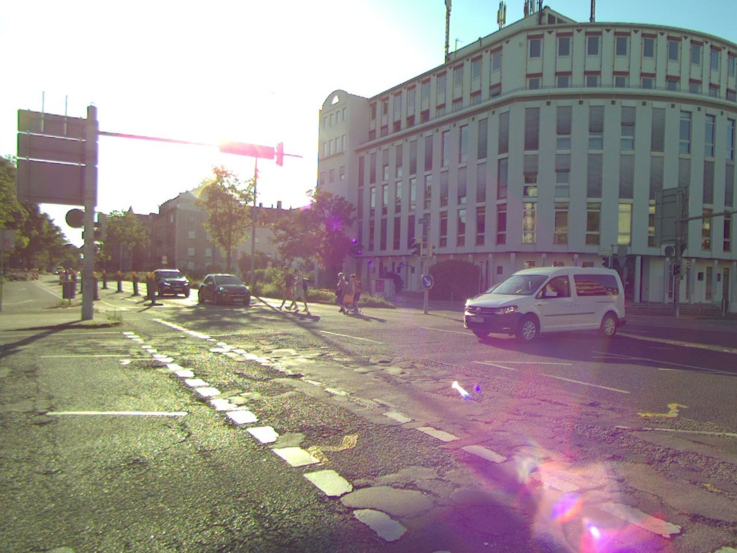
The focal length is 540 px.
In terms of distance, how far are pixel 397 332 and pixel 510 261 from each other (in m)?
31.9

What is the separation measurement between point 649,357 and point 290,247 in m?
48.5

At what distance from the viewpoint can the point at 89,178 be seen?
1705 cm

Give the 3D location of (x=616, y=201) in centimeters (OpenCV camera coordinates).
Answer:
(1951, -563, 4201)

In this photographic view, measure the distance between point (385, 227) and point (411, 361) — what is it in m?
48.7

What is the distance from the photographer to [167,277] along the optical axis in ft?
112

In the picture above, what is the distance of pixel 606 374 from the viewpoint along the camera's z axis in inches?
311

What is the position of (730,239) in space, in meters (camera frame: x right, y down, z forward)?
(29.98, -2.91, 43.87)

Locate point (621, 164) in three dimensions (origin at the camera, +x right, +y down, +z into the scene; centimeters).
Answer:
(1961, -834, 4141)

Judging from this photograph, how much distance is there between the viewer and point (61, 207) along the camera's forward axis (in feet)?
55.6

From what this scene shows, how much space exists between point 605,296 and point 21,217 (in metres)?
65.9

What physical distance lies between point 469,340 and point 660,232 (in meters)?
23.6

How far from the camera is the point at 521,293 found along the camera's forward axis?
42.6 ft

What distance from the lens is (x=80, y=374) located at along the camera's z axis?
291 inches

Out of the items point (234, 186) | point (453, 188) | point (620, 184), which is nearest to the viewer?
point (620, 184)

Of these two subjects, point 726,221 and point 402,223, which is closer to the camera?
point 726,221

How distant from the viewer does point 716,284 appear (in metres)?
45.3

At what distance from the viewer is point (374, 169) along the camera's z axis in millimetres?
59367

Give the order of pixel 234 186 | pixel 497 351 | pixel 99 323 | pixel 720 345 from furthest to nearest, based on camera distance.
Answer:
1. pixel 234 186
2. pixel 99 323
3. pixel 720 345
4. pixel 497 351

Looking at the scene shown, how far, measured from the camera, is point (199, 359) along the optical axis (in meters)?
8.99

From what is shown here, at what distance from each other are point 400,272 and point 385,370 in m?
47.1

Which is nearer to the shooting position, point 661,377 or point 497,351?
point 661,377

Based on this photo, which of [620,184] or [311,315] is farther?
[620,184]
